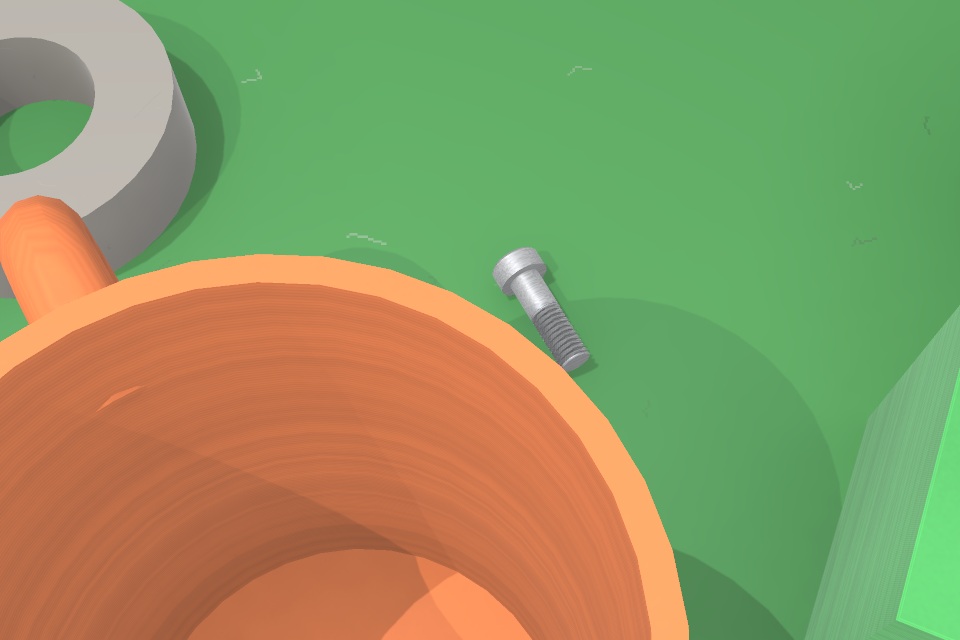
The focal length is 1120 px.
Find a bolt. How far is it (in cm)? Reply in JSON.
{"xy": [540, 305], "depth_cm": 20.1}
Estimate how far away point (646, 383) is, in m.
0.202
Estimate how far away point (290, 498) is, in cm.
15.8
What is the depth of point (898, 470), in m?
0.159
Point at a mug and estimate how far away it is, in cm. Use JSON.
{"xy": [301, 460], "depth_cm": 14.6}
